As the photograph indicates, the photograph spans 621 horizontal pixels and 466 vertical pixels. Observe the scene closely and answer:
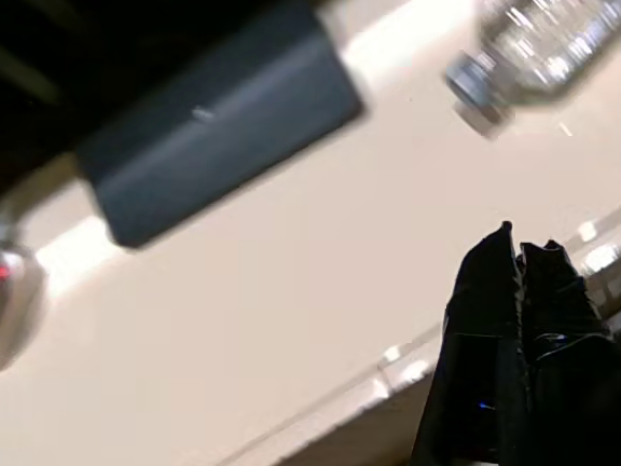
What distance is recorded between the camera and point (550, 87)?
0.48 meters

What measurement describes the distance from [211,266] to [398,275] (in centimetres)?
15.5

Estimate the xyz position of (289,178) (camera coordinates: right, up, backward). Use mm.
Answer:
(-13, 42, -563)

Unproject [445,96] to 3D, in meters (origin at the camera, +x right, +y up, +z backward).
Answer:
(0.103, 0.103, -0.523)

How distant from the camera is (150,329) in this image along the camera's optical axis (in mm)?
574

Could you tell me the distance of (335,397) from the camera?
1.592 ft

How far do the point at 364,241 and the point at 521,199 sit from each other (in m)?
0.12

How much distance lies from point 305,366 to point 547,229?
0.643 ft

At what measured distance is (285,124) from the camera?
0.56 metres

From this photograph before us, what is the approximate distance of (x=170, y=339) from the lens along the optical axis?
563 millimetres

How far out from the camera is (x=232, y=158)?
57.3cm

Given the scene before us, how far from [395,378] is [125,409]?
0.723 feet

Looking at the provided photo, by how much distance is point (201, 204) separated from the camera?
1.902ft

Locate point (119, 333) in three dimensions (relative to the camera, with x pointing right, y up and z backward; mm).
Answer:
(-147, -81, -586)

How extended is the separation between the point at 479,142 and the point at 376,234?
9.9 cm

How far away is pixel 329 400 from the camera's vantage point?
19.18 inches

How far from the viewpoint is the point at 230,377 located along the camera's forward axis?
0.53m

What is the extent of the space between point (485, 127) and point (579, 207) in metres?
0.09
